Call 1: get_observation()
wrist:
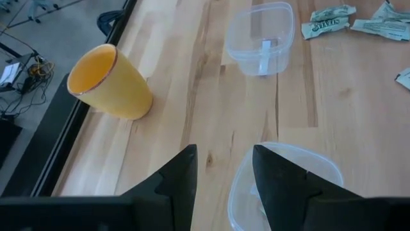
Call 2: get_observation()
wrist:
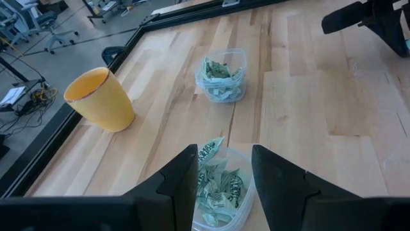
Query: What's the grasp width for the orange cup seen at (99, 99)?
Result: 7.9 centimetres
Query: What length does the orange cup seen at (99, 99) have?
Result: 12.3 centimetres
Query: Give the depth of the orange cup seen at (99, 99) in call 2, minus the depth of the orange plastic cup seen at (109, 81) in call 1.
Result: 6.9 centimetres
